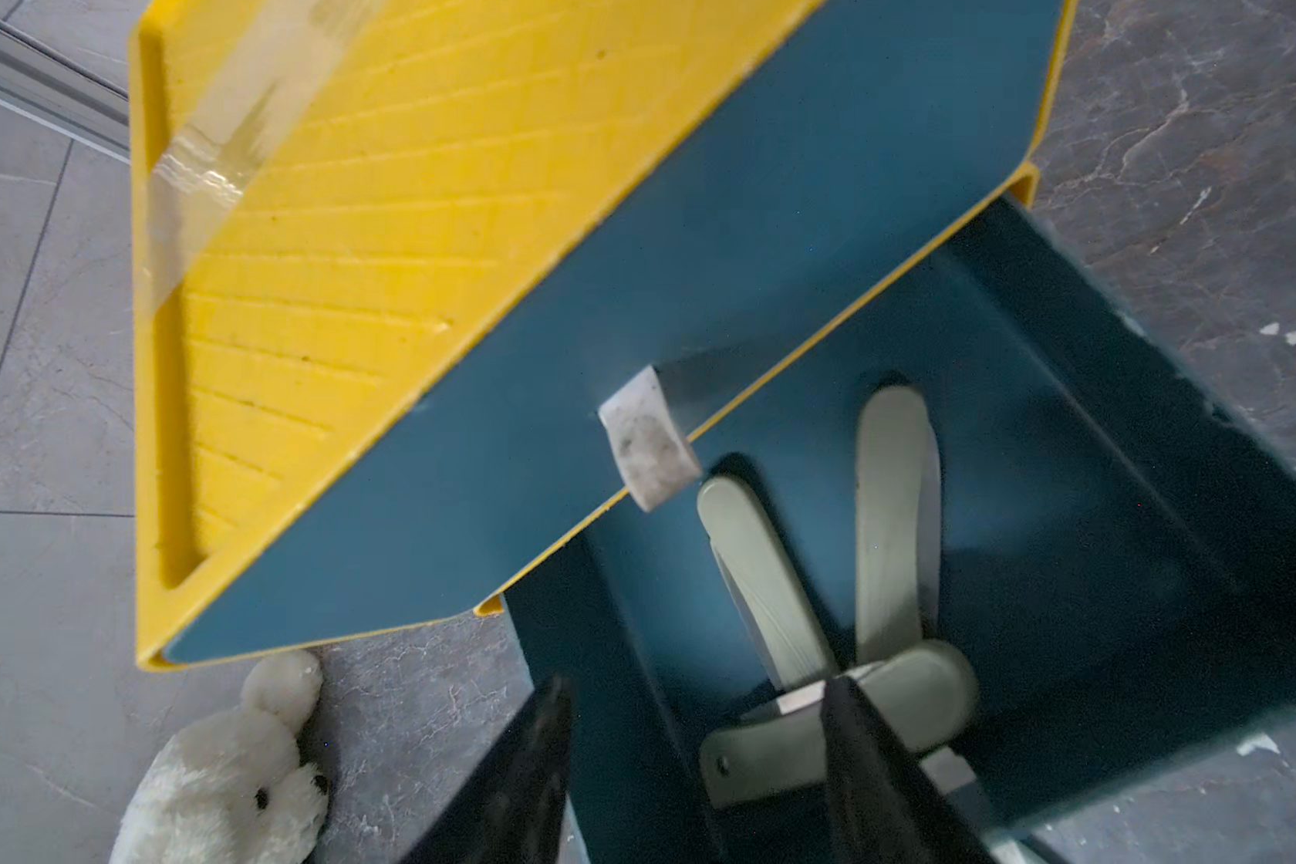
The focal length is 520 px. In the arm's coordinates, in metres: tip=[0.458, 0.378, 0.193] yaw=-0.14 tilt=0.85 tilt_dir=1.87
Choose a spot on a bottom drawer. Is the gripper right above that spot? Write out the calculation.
Bottom drawer: pixel (1165, 599)
Spot straight below the gripper: (819, 641)
Gap right in the image: about 0.095 m
Gap up in the image: about 0.015 m
Image right, in the arm's axes = (cos(yaw), sin(yaw)) = (cos(-0.14), sin(-0.14)) = (0.990, -0.140)
Image up, in the arm's axes = (-sin(yaw), cos(yaw)) = (0.140, 0.990)
Move = gap right * image right + gap up * image up = 0.095 * (0.990, -0.140) + 0.015 * (0.140, 0.990) = (0.096, 0.002) m
Target = tip + move = (0.458, 0.378) + (0.096, 0.002) = (0.554, 0.380) m
Length of the move = sqrt(0.096^2 + 0.002^2) = 0.096 m
Lined up (within 0.02 m)? 0.096 >= 0.02, so no
